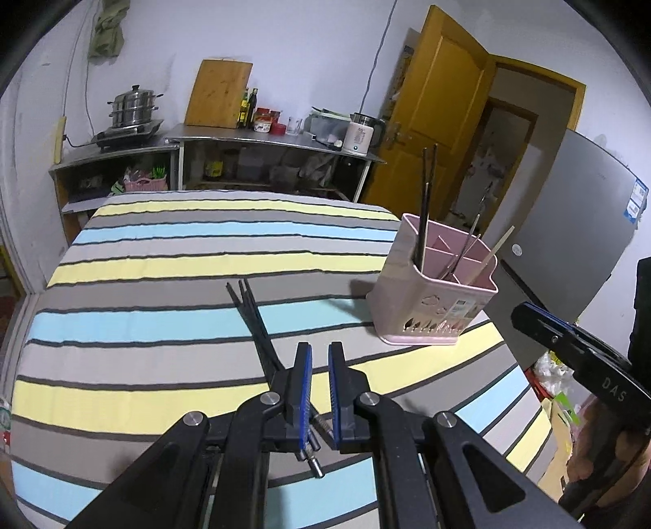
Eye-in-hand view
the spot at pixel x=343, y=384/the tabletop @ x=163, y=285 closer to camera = the spot at pixel x=343, y=384
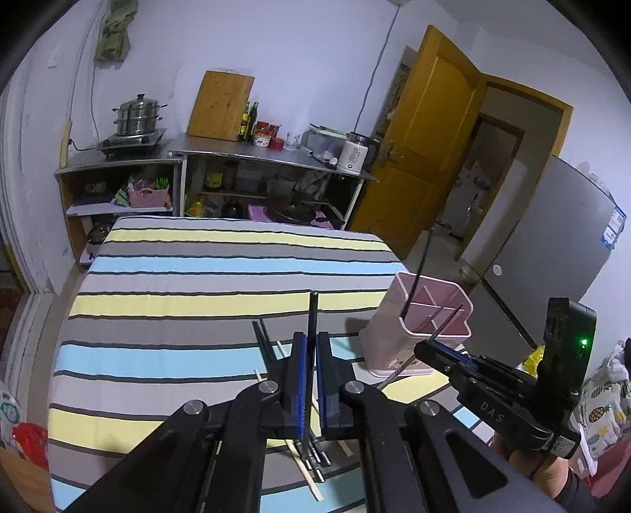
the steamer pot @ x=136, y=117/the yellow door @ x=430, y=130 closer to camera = the steamer pot
